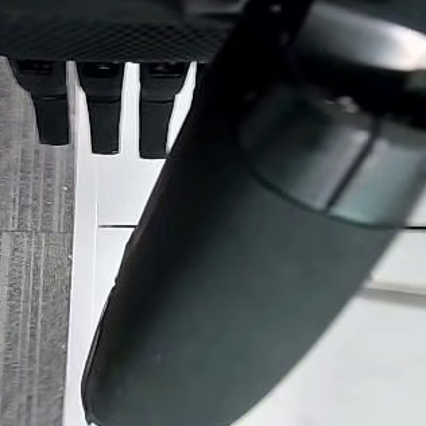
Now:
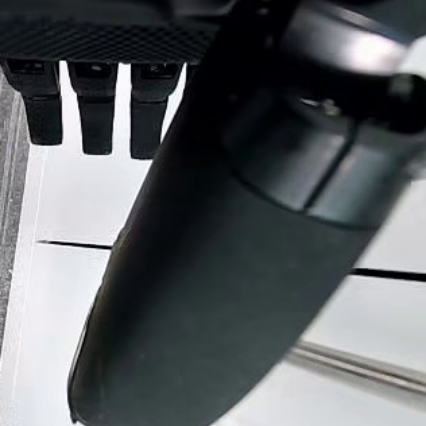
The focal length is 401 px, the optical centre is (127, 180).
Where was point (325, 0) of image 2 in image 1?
on the gripper
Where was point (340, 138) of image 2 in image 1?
moved
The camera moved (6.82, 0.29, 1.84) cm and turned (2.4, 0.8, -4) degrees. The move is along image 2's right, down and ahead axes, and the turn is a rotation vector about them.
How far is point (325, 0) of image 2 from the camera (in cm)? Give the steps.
Match in image 1: it moves with the camera, so can't triangulate
Depth by eye ≈ 4.1 cm
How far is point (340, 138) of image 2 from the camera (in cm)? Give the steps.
Match in image 1: it moved, so can't triangulate
Depth by eye ≈ 3.8 cm
